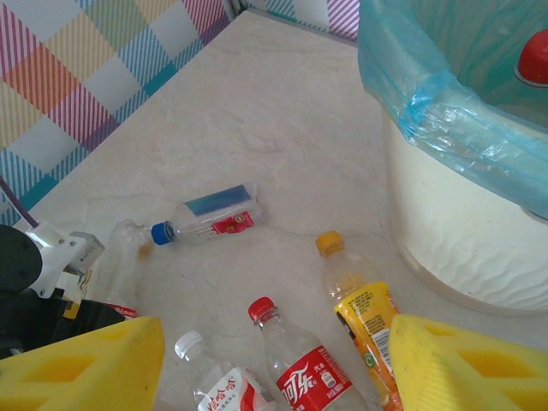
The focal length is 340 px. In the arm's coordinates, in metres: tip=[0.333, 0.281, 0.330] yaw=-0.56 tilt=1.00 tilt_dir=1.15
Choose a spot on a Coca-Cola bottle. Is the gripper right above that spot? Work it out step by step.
Coca-Cola bottle: pixel (306, 374)
Going straight down, the gripper lands at: (336, 380)
Gap right in the picture: about -0.027 m
Gap up in the picture: about 0.005 m
Picture right, in the arm's axes = (cos(yaw), sin(yaw)) = (cos(-0.56), sin(-0.56)) = (0.847, -0.531)
Picture up, in the arm's axes = (-sin(yaw), cos(yaw)) = (0.531, 0.847)
Move = gap right * picture right + gap up * picture up = -0.027 * (0.847, -0.531) + 0.005 * (0.531, 0.847) = (-0.020, 0.019) m
New position = tip + move = (0.333, 0.281) + (-0.020, 0.019) = (0.313, 0.300) m
Length of the move = sqrt((-0.020)^2 + 0.019^2) = 0.028 m
Lined up (within 0.02 m)? 0.028 >= 0.02, so no
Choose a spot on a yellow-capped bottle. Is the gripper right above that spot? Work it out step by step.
Yellow-capped bottle: pixel (366, 310)
Going straight down, the gripper lands at: (336, 380)
Gap right in the picture: about 0.036 m
Gap up in the picture: about 0.060 m
Picture right, in the arm's axes = (cos(yaw), sin(yaw)) = (cos(-0.56), sin(-0.56)) = (0.847, -0.531)
Picture up, in the arm's axes = (-sin(yaw), cos(yaw)) = (0.531, 0.847)
Move = gap right * picture right + gap up * picture up = 0.036 * (0.847, -0.531) + 0.060 * (0.531, 0.847) = (0.062, 0.032) m
New position = tip + move = (0.333, 0.281) + (0.062, 0.032) = (0.395, 0.313) m
Length of the move = sqrt(0.062^2 + 0.032^2) = 0.070 m
Lined up (within 0.02 m)? 0.070 >= 0.02, so no
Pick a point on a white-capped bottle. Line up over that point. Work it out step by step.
White-capped bottle: pixel (223, 387)
Going straight down, the gripper lands at: (336, 380)
Gap right in the picture: about -0.109 m
Gap up in the picture: about -0.005 m
Picture right, in the arm's axes = (cos(yaw), sin(yaw)) = (cos(-0.56), sin(-0.56)) = (0.847, -0.531)
Picture up, in the arm's axes = (-sin(yaw), cos(yaw)) = (0.531, 0.847)
Move = gap right * picture right + gap up * picture up = -0.109 * (0.847, -0.531) + (-0.005) * (0.531, 0.847) = (-0.095, 0.054) m
New position = tip + move = (0.333, 0.281) + (-0.095, 0.054) = (0.238, 0.335) m
Length of the move = sqrt((-0.095)^2 + 0.054^2) = 0.109 m
Lined up before moving (within 0.02 m)? 0.109 >= 0.02, so no
